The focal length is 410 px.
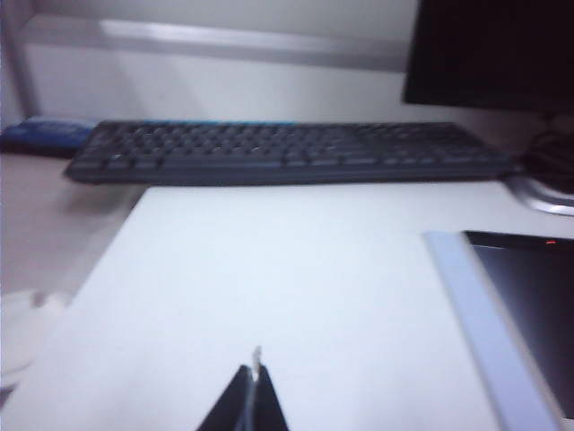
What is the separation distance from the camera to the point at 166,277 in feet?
0.895

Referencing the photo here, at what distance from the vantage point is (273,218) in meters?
0.347

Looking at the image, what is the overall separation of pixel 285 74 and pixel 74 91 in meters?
0.285

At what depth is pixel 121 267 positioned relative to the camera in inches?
10.96

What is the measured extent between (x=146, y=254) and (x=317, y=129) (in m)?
0.259

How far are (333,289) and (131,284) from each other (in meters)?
0.132

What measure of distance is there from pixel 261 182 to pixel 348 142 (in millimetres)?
115

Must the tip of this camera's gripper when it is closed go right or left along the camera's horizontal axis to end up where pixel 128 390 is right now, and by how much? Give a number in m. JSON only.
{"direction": "left", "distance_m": 0.072}

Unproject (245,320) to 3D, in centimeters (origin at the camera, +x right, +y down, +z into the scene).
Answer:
(-3.0, 6.2, 24.4)

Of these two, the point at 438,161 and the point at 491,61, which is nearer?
the point at 491,61

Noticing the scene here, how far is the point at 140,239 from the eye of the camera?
12.13 inches

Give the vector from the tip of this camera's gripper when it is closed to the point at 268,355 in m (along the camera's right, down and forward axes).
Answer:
(-0.005, 0.038, 0.128)

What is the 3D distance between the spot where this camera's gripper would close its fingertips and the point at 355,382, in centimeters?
13.3

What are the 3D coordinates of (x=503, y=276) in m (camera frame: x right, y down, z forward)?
(0.151, 0.043, 0.296)

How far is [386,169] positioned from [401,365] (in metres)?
0.229

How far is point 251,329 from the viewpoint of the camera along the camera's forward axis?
0.237 metres

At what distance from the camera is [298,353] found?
22.5 cm

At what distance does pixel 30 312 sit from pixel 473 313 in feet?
0.899

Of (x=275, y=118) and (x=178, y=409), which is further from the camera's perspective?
(x=275, y=118)

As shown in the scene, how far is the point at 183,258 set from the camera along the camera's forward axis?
11.48 inches

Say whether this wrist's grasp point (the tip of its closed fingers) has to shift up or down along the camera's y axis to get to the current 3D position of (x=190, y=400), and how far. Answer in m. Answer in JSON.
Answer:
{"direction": "down", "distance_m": 0.050}

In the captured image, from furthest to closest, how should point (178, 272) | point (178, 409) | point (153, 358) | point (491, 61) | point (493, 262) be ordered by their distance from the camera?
point (491, 61) → point (493, 262) → point (178, 272) → point (153, 358) → point (178, 409)

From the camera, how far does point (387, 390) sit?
21.0 centimetres

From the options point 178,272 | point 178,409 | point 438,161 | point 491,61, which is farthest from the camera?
point 438,161

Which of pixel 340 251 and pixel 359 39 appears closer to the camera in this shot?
pixel 340 251

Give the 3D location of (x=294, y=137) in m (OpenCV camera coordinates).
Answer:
(0.000, -0.087, 0.449)

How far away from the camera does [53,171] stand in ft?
1.448
